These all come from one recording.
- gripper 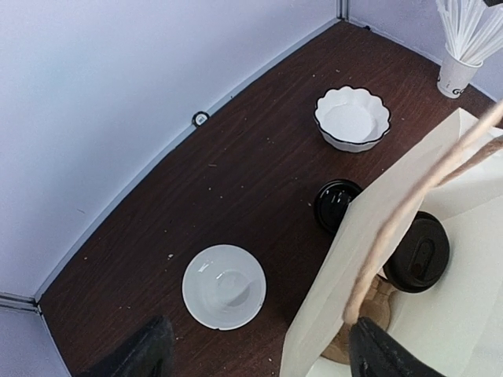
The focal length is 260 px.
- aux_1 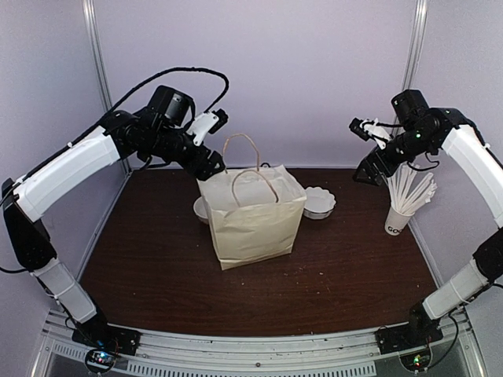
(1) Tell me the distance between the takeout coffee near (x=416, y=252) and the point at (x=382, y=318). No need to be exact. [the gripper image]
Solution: 129 mm
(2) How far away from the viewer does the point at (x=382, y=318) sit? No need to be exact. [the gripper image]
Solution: 308 mm
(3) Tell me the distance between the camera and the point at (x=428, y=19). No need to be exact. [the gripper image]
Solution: 479 mm
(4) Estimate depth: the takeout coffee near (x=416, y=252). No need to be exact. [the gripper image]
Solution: 238 mm
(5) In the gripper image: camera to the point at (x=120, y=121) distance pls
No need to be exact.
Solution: 433 mm
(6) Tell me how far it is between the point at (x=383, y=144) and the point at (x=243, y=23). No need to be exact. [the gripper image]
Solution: 377 mm
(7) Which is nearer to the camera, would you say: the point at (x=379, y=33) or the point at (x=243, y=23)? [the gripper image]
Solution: the point at (x=243, y=23)
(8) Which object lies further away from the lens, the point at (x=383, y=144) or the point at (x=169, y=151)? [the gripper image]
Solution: the point at (x=169, y=151)
